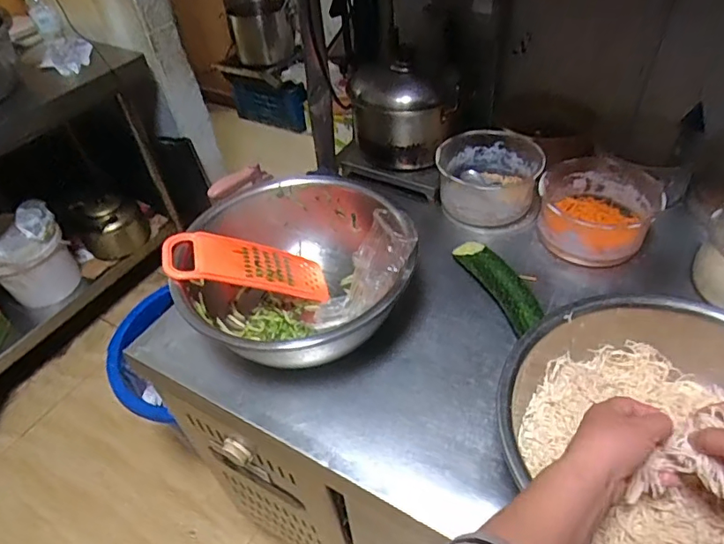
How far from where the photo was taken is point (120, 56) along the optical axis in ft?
4.96

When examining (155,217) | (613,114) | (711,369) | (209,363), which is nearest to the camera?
(711,369)

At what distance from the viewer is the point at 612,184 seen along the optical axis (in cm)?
84.0

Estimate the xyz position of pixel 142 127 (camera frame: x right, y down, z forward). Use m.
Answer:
(-0.709, -0.467, 1.657)

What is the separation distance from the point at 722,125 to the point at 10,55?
174.1cm

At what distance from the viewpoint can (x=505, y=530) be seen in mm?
401

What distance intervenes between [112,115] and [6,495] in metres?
1.14

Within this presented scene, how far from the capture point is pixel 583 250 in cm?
78.2

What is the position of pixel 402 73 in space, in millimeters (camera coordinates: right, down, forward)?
(70, -344, 888)

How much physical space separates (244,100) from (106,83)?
3.971ft

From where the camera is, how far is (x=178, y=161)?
178.0cm

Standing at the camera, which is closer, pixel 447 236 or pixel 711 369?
pixel 711 369

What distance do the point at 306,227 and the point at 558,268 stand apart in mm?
415

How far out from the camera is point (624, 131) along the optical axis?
113.8cm

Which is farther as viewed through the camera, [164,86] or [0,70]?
[164,86]

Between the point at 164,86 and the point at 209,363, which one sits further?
the point at 164,86

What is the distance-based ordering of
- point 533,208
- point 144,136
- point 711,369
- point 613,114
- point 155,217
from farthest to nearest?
point 155,217 > point 144,136 > point 613,114 > point 533,208 > point 711,369

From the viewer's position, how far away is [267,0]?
2.37 meters

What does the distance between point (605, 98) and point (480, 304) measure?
539mm

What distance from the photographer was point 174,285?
0.66m

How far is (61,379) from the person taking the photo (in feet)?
5.53

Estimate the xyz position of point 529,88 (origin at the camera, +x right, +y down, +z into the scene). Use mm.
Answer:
(307, -336, 939)

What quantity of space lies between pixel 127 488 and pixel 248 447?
2.912 ft
